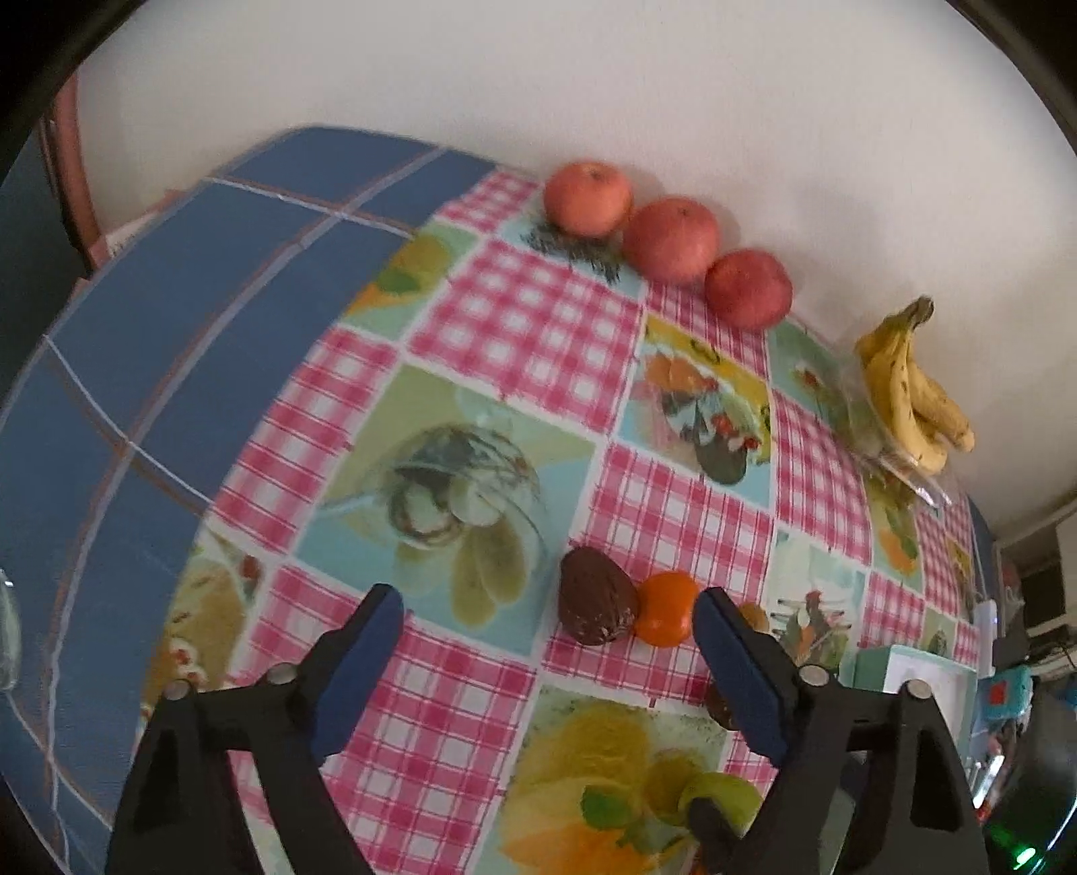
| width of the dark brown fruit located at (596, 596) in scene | 33 millimetres |
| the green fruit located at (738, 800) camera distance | 132 millimetres |
